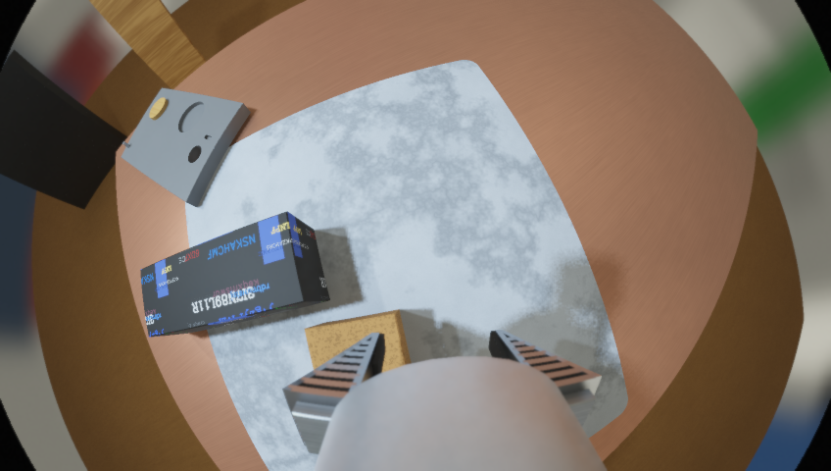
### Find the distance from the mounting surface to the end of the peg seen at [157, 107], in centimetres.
roughly 0.6 centimetres

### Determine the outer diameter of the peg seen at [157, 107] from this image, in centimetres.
roughly 3.1 centimetres

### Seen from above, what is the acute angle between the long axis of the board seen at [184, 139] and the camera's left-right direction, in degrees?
roughly 23 degrees

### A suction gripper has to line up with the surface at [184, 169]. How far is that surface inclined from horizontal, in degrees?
roughly 0 degrees

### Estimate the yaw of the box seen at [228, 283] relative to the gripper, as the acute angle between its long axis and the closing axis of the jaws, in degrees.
roughly 16 degrees

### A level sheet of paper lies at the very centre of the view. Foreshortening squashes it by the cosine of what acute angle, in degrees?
roughly 12 degrees

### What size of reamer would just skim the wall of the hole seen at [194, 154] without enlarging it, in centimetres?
roughly 1.9 centimetres

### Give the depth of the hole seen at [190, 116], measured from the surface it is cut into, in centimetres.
roughly 0.6 centimetres

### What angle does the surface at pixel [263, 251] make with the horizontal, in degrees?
roughly 0 degrees

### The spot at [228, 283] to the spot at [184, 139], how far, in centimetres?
roughly 18.8 centimetres

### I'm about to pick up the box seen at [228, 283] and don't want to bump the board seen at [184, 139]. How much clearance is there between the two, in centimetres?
roughly 5.9 centimetres

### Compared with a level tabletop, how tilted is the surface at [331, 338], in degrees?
roughly 0 degrees

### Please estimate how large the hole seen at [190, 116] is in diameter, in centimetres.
roughly 4.0 centimetres

